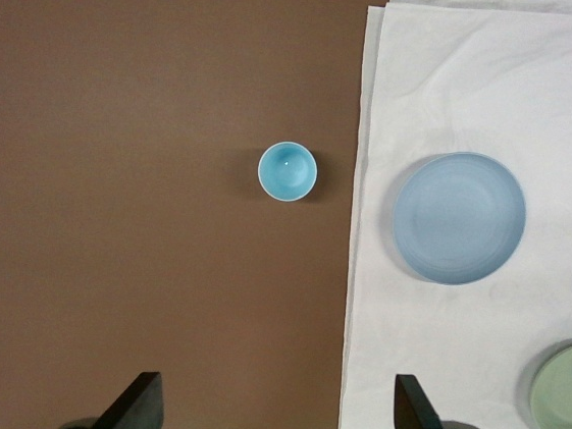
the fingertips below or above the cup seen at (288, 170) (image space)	below
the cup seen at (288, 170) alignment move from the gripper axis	1 cm left, then 14 cm up
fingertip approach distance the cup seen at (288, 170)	42 cm
